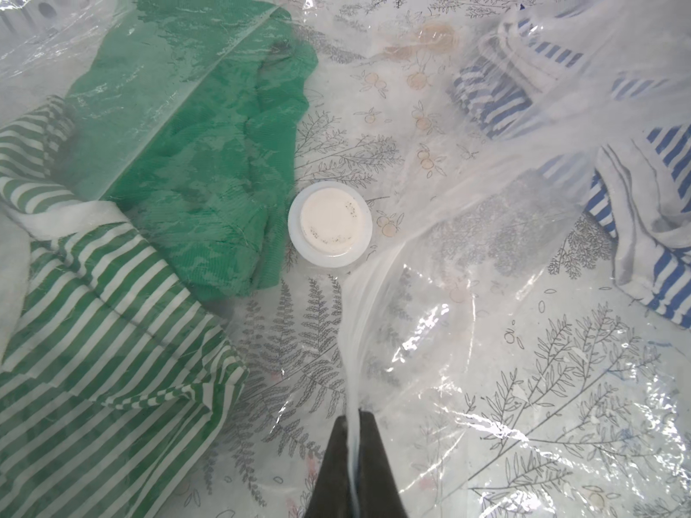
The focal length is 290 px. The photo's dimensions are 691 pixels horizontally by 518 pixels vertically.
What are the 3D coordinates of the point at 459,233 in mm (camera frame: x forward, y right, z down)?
(188, 74, -15)

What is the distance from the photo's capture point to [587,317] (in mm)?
175

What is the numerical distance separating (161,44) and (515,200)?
0.297 metres

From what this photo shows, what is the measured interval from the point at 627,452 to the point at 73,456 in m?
0.277

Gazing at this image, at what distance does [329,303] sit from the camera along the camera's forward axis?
17.7 cm

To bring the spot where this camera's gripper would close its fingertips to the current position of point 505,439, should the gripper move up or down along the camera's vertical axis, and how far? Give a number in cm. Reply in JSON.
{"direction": "down", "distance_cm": 4.0}

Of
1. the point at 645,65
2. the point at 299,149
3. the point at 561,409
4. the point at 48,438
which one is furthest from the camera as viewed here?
the point at 645,65

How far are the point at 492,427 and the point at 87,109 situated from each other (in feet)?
1.041

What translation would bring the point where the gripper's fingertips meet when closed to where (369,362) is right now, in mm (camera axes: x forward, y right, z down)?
(66, 12, 4)

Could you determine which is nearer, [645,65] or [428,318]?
[428,318]

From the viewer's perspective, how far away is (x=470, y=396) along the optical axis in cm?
16.0

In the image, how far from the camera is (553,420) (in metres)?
0.158

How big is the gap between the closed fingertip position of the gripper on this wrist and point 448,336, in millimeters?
93

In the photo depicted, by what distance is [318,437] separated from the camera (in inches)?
6.09

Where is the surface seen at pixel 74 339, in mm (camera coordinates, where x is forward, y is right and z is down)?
(141, -131, 36)

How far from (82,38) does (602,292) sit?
441 mm

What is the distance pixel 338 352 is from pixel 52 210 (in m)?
0.167

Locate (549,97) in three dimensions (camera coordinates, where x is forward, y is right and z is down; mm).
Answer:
(231, 163, -121)

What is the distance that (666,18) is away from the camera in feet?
0.871

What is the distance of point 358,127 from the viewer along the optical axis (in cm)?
22.3

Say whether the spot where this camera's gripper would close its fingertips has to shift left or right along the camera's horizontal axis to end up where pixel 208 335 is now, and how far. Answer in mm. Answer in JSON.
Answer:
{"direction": "left", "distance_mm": 73}

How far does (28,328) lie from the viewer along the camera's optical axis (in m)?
0.137

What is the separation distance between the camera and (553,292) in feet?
0.589

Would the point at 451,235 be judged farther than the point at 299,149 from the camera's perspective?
No

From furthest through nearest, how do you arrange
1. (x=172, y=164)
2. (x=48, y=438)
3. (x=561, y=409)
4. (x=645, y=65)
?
(x=645, y=65) > (x=172, y=164) > (x=561, y=409) > (x=48, y=438)

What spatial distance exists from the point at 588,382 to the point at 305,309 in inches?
6.56
